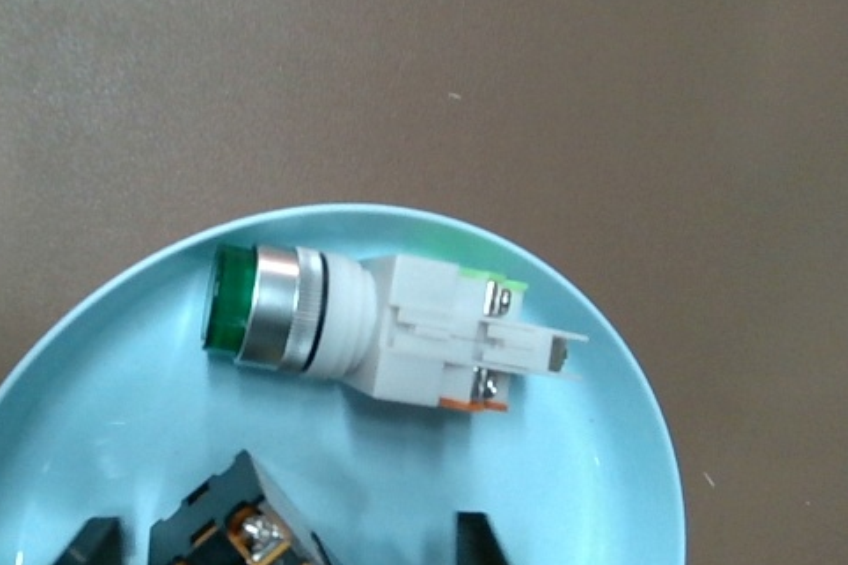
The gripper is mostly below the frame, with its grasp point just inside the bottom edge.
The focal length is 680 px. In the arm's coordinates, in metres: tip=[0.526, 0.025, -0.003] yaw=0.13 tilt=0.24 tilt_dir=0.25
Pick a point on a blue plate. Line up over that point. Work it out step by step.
Blue plate: pixel (115, 416)
Spot straight below the gripper: (291, 539)
Error right in the picture ≈ -0.040 m
Error up in the picture ≈ 0.032 m
Picture right, in the arm's axes = (cos(yaw), sin(yaw)) = (cos(0.13), sin(0.13)) = (0.992, 0.130)
Picture up, in the arm's axes = (-sin(yaw), cos(yaw)) = (-0.130, 0.992)
Move = error right × picture right + error up × picture up = -0.040 × (0.992, 0.130) + 0.032 × (-0.130, 0.992) = (-0.044, 0.027) m
New position = tip + move = (0.526, 0.025) + (-0.044, 0.027) = (0.482, 0.052) m
Distance to move = √((-0.044)² + 0.027²) = 0.052 m
Lined up already (within 0.02 m)? 0.052 ≥ 0.02, so no
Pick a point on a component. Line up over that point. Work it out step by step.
Component: pixel (409, 328)
Spot straight below the gripper: (291, 539)
Error right in the picture ≈ 0.022 m
Error up in the picture ≈ 0.054 m
Picture right, in the arm's axes = (cos(yaw), sin(yaw)) = (cos(0.13), sin(0.13)) = (0.992, 0.130)
Picture up, in the arm's axes = (-sin(yaw), cos(yaw)) = (-0.130, 0.992)
Move = error right × picture right + error up × picture up = 0.022 × (0.992, 0.130) + 0.054 × (-0.130, 0.992) = (0.015, 0.056) m
New position = tip + move = (0.526, 0.025) + (0.015, 0.056) = (0.541, 0.081) m
Distance to move = √(0.015² + 0.056²) = 0.058 m
Lined up already (within 0.02 m)? 0.058 ≥ 0.02, so no
